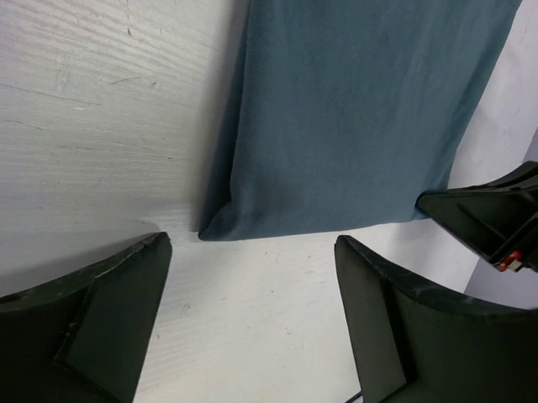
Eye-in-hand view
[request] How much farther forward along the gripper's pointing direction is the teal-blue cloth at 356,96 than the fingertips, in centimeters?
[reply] 9.1
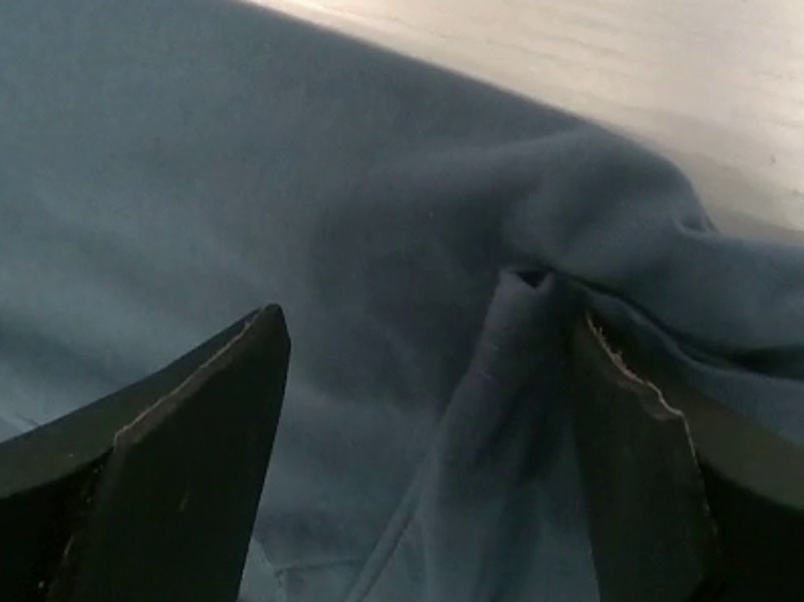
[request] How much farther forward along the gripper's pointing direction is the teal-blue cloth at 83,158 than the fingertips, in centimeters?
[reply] 4.3
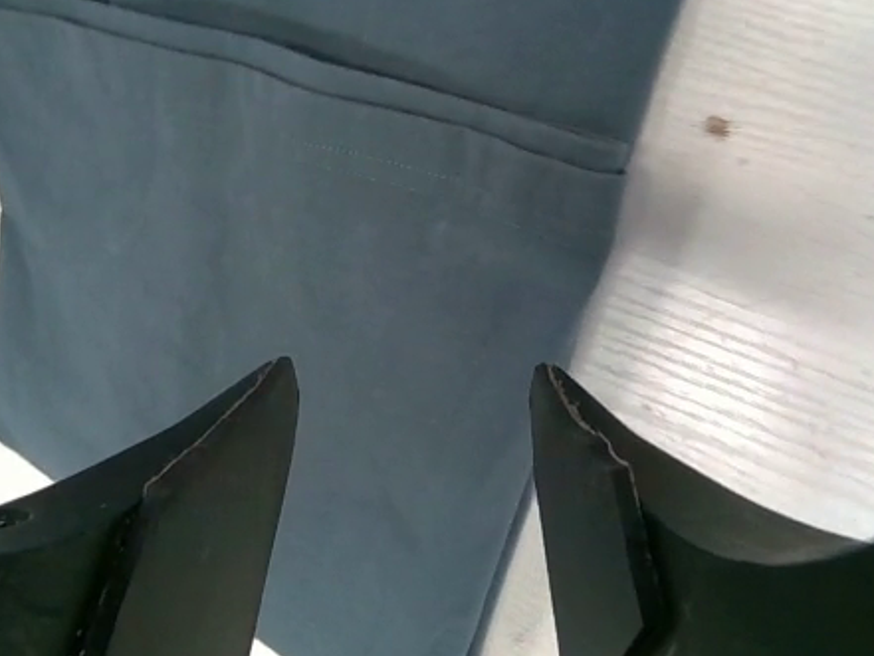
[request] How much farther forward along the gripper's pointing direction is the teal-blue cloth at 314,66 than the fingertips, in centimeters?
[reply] 12.5
